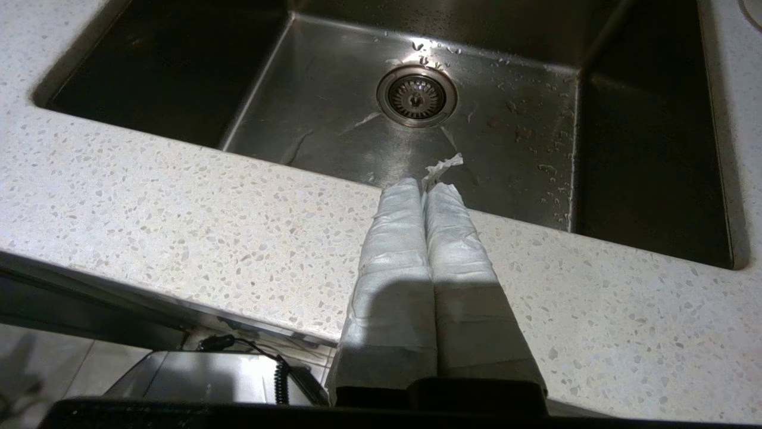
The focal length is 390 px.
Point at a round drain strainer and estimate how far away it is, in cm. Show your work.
Pixel: (417, 90)
Edge pixels: (377, 89), (455, 104)
Size in pixels = √((455 − 377)² + (104 − 89)²) = 79 px
Actual size ≈ 11.8 cm
Distance = focal length × actual size / size in pixels = 390 × 11.8 / 79 = 58.3 cm
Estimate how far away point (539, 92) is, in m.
0.576
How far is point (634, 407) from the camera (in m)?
0.192
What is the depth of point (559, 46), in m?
0.567
